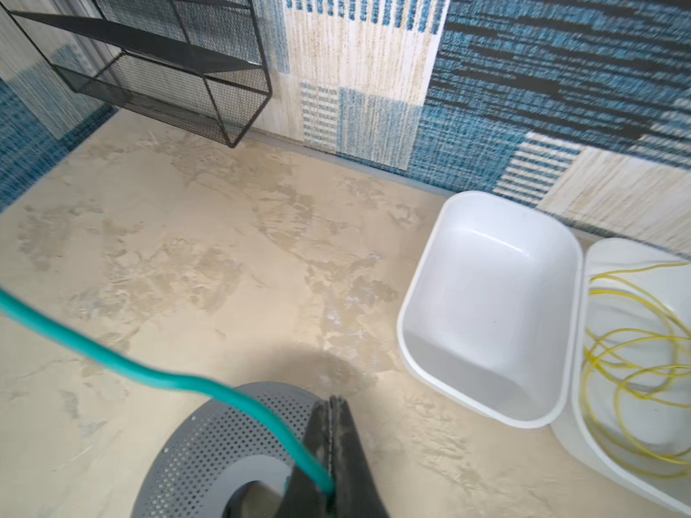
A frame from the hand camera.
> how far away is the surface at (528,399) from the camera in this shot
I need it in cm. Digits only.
31.1
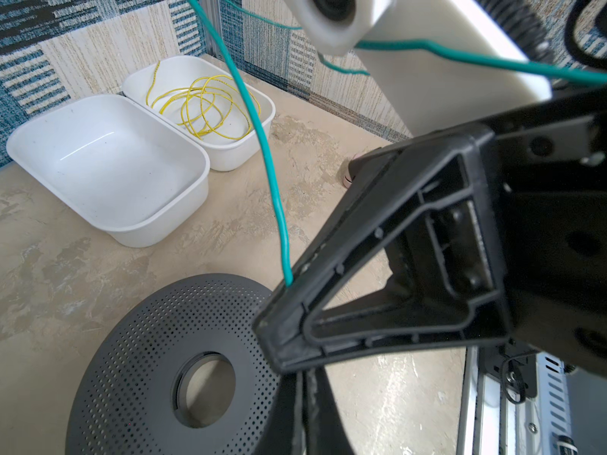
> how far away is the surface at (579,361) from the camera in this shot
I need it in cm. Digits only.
7.1
